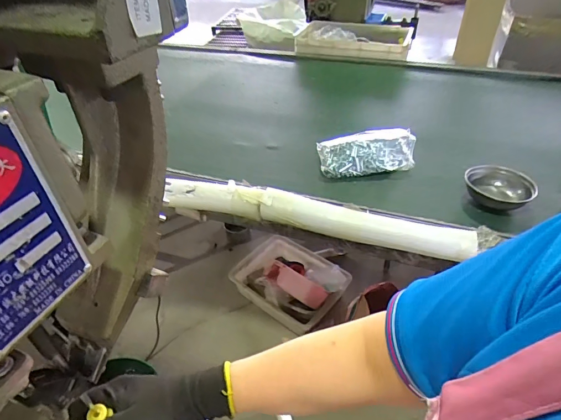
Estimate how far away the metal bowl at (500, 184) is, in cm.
93.4
